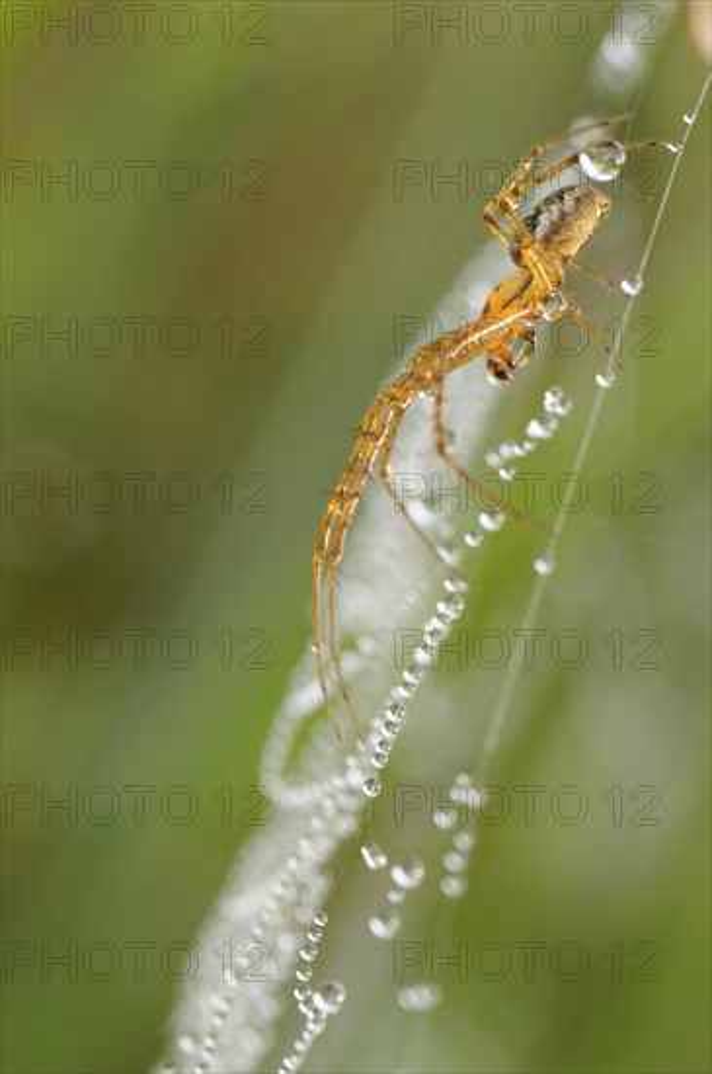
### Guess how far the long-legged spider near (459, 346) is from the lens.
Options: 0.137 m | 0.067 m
0.067 m

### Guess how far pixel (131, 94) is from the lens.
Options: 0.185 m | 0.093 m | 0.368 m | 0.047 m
0.093 m

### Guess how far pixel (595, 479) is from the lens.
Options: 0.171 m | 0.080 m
0.080 m

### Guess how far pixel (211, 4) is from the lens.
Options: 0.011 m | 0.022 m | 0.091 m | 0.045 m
0.091 m

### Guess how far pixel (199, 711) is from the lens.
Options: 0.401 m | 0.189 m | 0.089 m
0.089 m

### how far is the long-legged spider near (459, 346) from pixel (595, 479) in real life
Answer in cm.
1.6 cm

